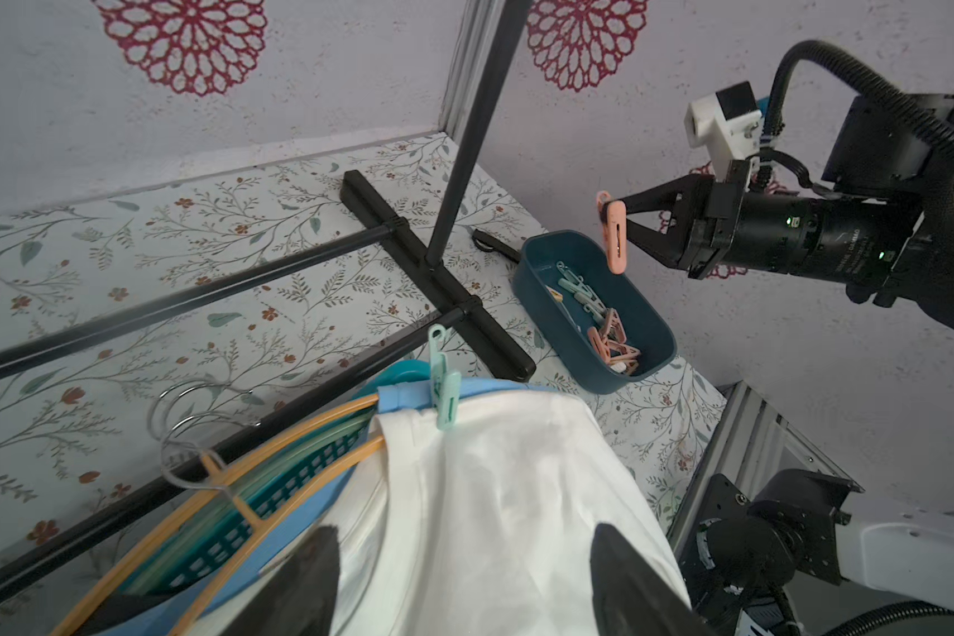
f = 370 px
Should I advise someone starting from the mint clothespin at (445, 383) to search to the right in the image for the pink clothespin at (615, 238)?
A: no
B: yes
B
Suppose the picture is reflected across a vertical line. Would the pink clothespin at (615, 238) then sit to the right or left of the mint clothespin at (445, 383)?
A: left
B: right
A
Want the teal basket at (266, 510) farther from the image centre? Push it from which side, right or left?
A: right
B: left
A
